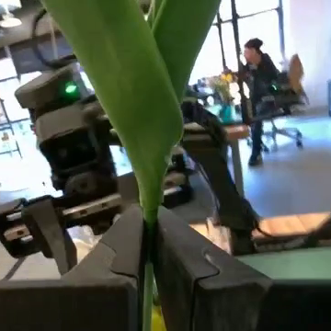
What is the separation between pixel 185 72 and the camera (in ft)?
0.284

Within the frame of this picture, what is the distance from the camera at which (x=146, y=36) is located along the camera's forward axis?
0.075 meters

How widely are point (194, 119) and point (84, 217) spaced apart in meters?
0.338

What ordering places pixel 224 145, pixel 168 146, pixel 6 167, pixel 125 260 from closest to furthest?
pixel 125 260 < pixel 168 146 < pixel 224 145 < pixel 6 167

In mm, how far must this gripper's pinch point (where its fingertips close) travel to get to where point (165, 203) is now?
162

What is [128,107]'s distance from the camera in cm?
8.1

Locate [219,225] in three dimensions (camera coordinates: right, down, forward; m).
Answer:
(0.132, 0.152, 0.778)

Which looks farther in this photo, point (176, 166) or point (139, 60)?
point (176, 166)

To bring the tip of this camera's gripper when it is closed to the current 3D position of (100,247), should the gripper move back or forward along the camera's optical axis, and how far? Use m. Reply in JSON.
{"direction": "back", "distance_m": 0.039}

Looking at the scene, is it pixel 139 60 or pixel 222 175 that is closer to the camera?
pixel 139 60

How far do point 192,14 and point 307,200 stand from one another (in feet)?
9.959

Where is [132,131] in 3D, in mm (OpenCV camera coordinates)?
(-9, -9, 84)

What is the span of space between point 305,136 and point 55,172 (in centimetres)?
455.7

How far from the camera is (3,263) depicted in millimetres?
2436

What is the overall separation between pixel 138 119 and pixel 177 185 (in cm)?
19.3

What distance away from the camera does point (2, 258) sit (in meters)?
2.499

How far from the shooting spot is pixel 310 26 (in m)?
4.536

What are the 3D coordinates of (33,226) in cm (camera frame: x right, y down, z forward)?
(-11.1, 5.2, 23.6)

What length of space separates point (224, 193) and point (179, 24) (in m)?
0.627

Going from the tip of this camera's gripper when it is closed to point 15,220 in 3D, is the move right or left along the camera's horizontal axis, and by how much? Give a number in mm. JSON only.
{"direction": "left", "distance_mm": 122}

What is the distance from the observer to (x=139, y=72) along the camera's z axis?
7.8 cm

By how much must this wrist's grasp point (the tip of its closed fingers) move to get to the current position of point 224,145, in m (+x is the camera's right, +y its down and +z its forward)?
(0.117, -0.058, 0.485)

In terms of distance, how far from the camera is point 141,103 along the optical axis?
8.1 cm

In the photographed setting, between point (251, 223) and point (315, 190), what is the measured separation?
2.498 meters

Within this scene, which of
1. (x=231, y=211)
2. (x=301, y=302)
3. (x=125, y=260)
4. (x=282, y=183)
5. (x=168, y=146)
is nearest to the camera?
(x=301, y=302)

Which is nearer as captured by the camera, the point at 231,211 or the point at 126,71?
the point at 126,71

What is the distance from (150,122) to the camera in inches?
3.28
